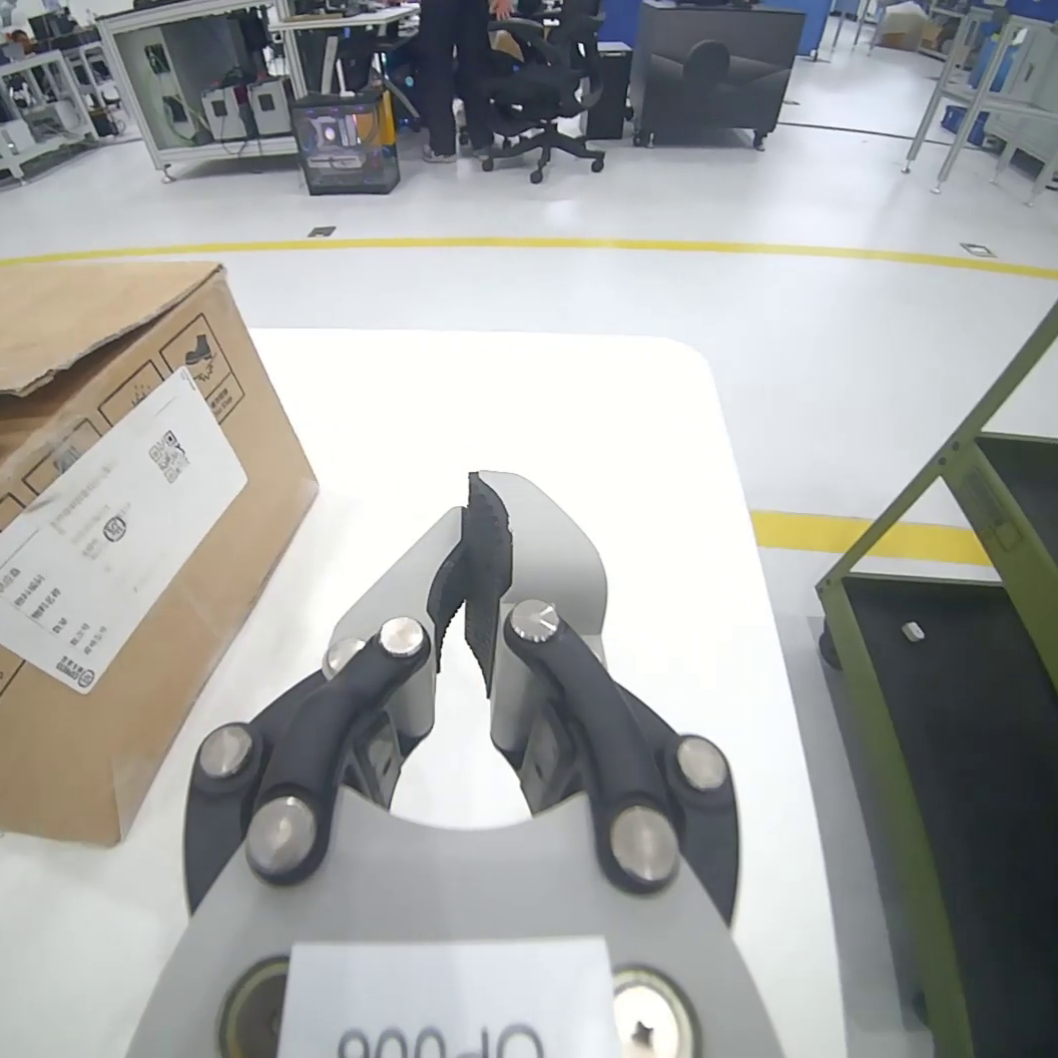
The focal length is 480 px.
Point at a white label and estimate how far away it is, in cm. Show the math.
Location: (66, 582)
Edge pixels: (9, 648), (221, 428)
Apparent size = √((221 - 9)² + (648 - 428)²) = 306 px
Real size ≈ 12.3 cm
Distance from the camera = focal length · real size / apparent size = 480 · 12.3 / 306 = 19.3 cm
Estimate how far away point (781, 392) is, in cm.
131.3
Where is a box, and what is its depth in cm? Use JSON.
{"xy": [79, 461], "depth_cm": 17.4}
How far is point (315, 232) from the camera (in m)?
2.190
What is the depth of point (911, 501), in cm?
61.7
